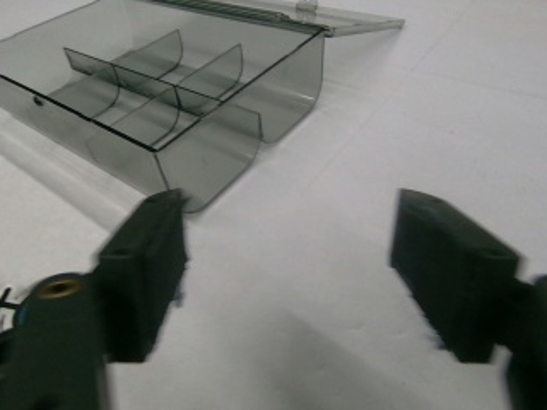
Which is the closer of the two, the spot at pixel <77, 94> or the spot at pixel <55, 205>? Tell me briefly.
Going with the spot at pixel <55, 205>.

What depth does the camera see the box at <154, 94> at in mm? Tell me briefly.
227 mm from the camera.

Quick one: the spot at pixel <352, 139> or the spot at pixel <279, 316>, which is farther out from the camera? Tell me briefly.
It's the spot at pixel <352, 139>.

